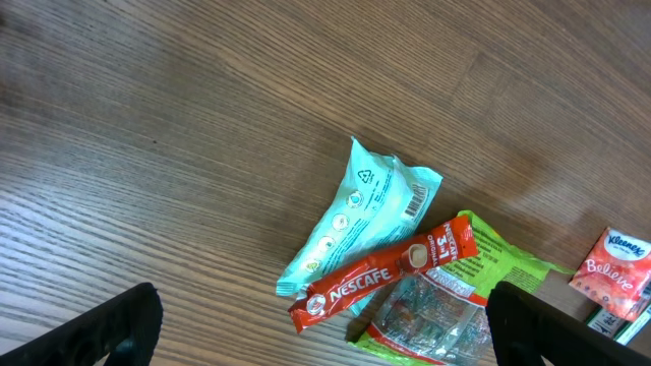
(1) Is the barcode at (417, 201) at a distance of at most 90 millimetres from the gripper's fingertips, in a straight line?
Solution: nope
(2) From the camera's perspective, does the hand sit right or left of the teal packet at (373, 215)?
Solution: left
